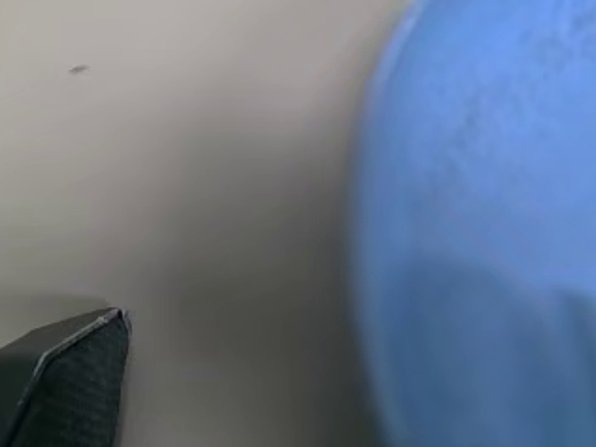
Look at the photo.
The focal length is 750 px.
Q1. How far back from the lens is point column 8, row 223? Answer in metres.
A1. 0.109 metres.

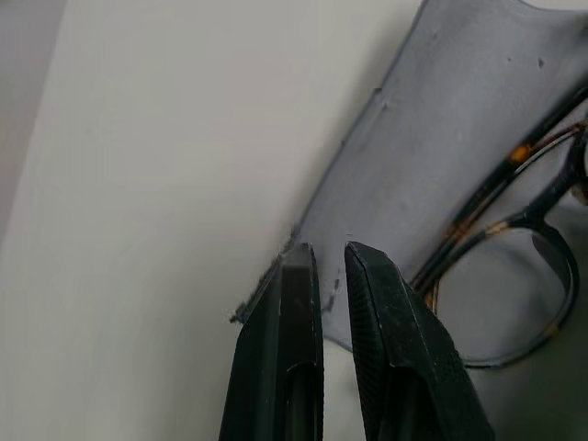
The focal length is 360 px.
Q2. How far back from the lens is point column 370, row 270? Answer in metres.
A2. 0.080 metres.

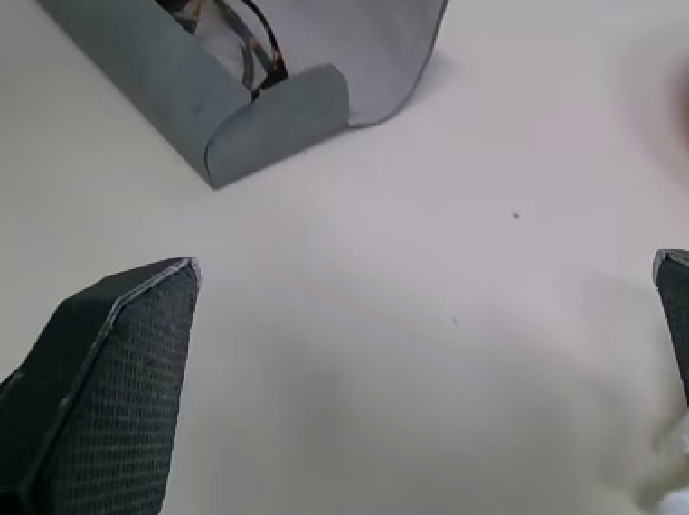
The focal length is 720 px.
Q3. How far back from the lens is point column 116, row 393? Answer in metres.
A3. 0.073 metres.

